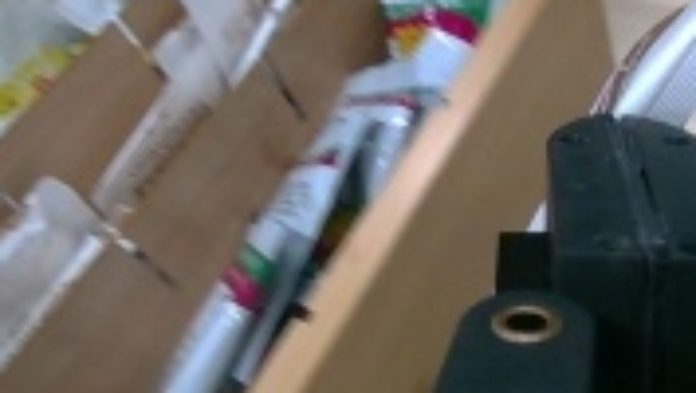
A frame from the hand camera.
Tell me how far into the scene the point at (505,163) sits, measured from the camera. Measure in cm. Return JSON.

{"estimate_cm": 25.9}

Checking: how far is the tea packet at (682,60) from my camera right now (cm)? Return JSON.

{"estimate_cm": 13.8}

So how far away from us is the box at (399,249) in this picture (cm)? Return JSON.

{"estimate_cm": 22.4}

